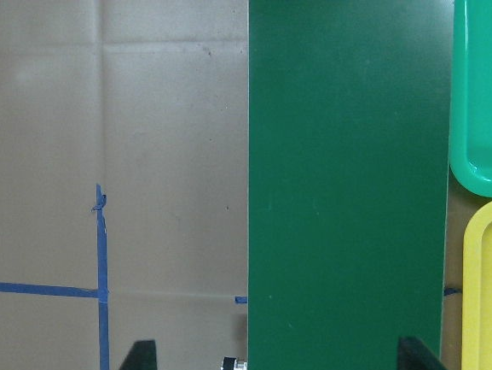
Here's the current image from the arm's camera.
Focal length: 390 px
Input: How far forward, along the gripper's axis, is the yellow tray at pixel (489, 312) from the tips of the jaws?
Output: Approximately 194 millimeters.
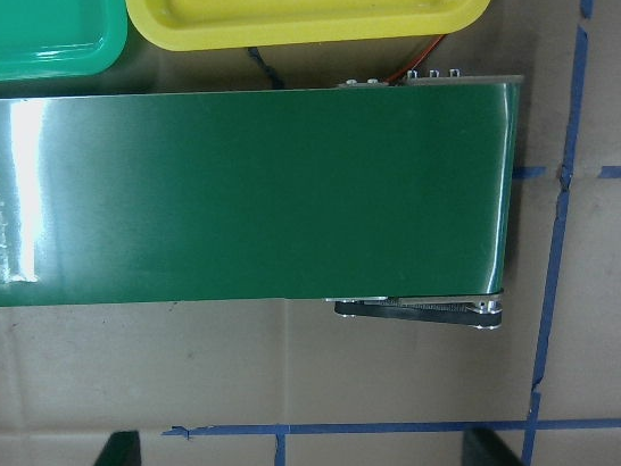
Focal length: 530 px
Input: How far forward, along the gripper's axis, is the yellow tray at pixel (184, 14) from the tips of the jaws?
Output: Approximately 260 millimeters.
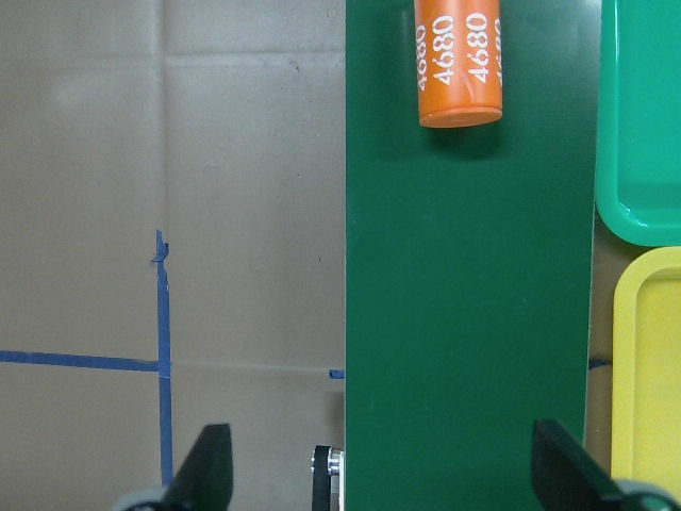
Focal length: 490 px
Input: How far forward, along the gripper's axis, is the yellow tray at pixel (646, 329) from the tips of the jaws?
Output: Approximately 195 millimeters.
